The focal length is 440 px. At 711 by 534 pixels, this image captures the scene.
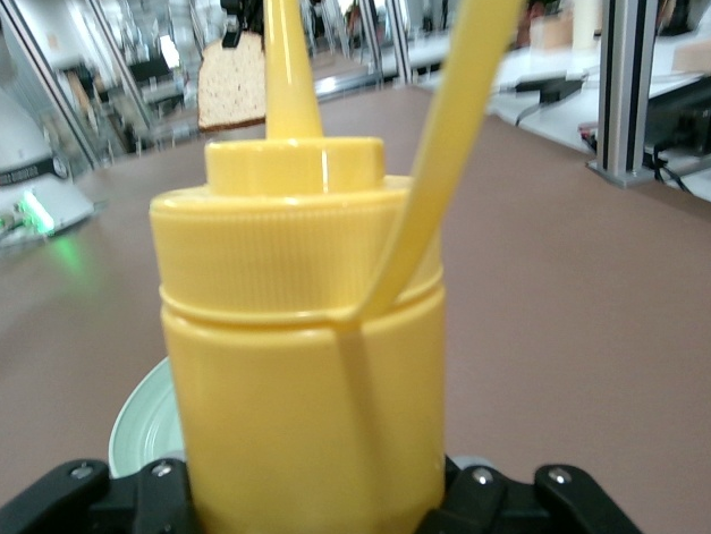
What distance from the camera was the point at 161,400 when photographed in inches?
14.74

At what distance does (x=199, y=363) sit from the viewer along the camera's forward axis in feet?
0.264

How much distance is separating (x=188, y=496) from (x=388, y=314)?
0.212 ft

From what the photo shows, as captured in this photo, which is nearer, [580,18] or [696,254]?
[696,254]

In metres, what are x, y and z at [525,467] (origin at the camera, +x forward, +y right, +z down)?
(0.260, 0.102, 0.121)

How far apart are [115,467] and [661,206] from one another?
569 mm

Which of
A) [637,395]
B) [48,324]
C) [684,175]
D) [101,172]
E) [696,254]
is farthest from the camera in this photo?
[101,172]

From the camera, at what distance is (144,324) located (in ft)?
1.695

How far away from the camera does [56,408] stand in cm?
41.9

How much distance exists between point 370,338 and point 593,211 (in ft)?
1.662

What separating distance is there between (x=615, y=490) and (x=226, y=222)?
266 mm

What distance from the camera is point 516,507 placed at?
9.7cm

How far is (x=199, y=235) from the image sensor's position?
0.074m

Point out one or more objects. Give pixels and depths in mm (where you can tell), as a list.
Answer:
- bread slice (231,85)
- yellow bottle (303,369): 76 mm

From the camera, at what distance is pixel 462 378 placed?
1.091 ft

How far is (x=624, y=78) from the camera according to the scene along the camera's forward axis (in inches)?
19.49

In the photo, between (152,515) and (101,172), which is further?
(101,172)

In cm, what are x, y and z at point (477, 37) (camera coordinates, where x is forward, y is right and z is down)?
(5.3, 1.5, -2.8)
